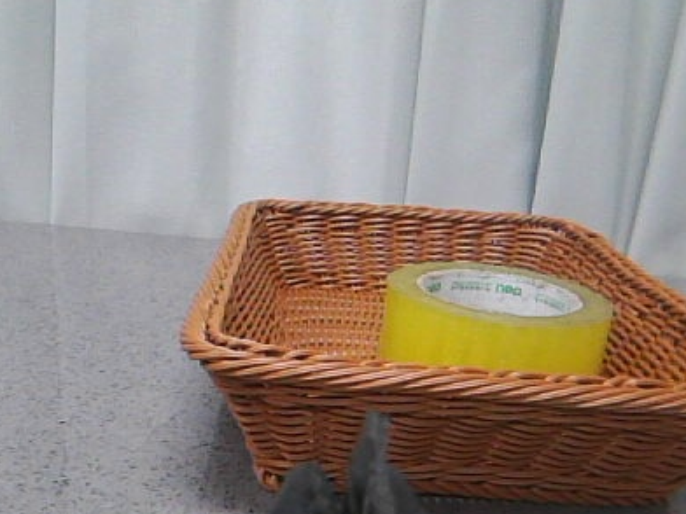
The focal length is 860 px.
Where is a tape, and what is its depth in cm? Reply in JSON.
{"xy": [454, 312], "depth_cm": 38.4}
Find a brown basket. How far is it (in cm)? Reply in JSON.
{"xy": [284, 320], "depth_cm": 53.2}
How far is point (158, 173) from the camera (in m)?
0.766
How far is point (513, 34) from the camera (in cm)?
73.3
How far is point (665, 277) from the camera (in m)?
0.801
